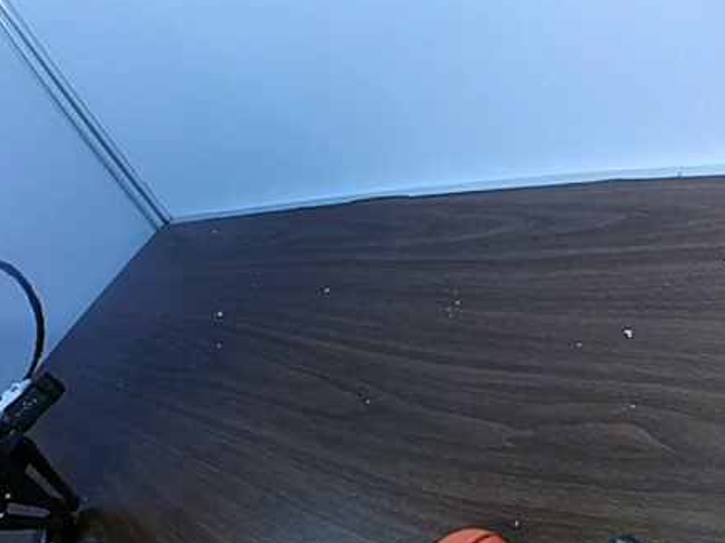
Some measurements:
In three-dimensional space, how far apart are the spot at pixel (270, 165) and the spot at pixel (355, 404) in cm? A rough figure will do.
Straight-line distance, the spot at pixel (270, 165) to the spot at pixel (355, 404): 40 centimetres.

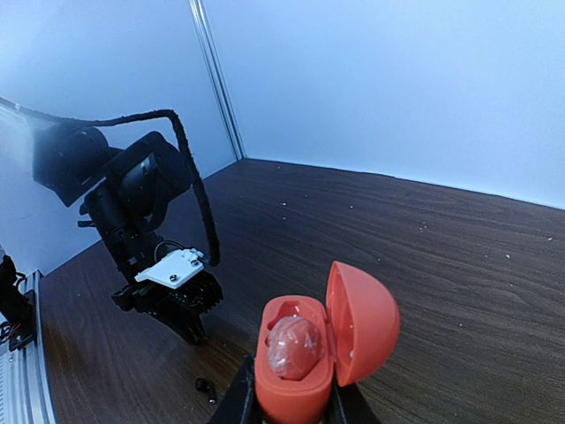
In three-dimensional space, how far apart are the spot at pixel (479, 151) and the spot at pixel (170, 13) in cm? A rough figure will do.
Straight-line distance, the spot at pixel (479, 151) to the spot at pixel (170, 13): 87 centimetres.

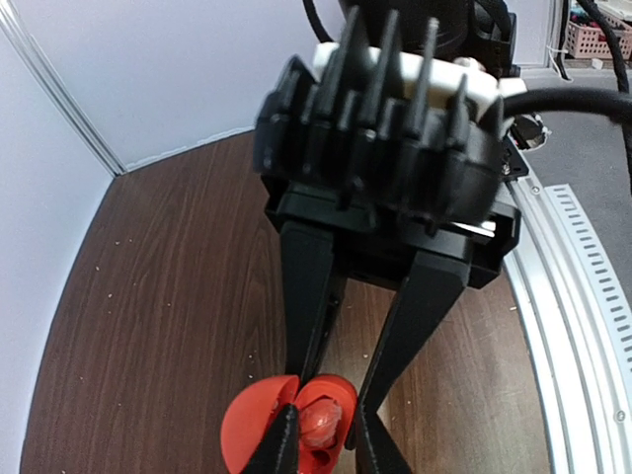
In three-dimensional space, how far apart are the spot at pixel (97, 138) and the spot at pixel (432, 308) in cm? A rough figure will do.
Straight-line distance, the spot at pixel (97, 138) to the spot at pixel (432, 308): 83 centimetres.

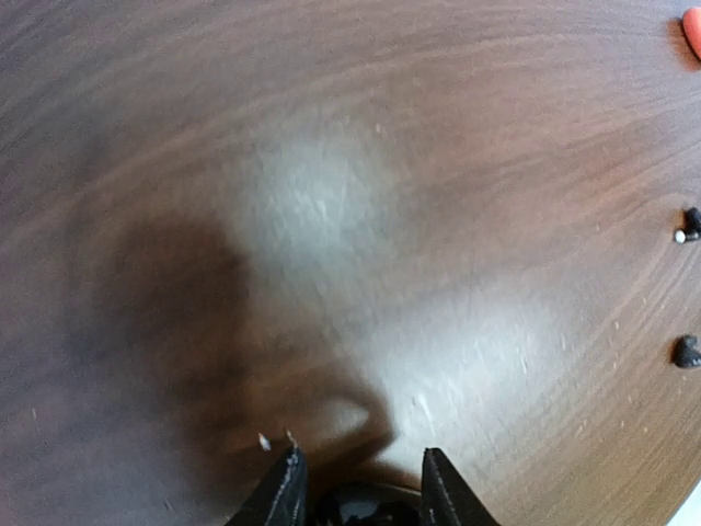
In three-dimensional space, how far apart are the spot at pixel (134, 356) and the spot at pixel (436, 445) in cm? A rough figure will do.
Straight-line distance, the spot at pixel (134, 356) to the spot at pixel (436, 445): 9 centimetres.

